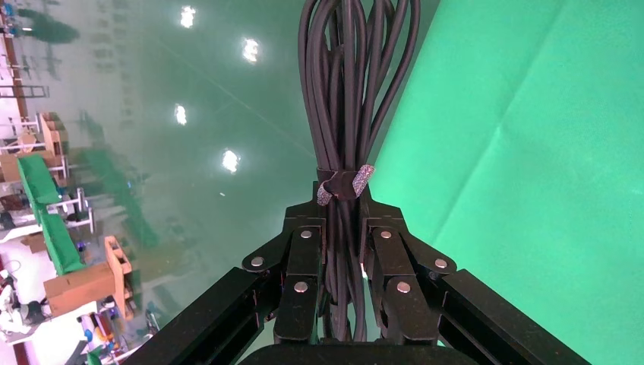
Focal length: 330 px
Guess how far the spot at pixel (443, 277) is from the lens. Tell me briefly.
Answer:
Seen from the camera, the spot at pixel (443, 277) lies at a depth of 0.101 meters.
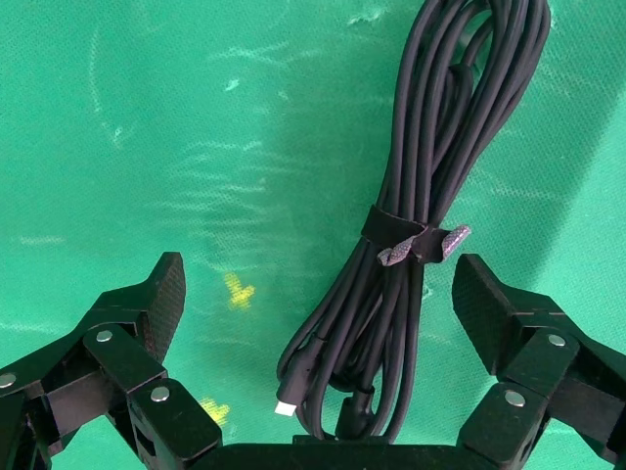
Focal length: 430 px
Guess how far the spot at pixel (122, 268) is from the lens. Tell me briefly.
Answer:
Seen from the camera, the spot at pixel (122, 268) lies at a depth of 0.172 meters.
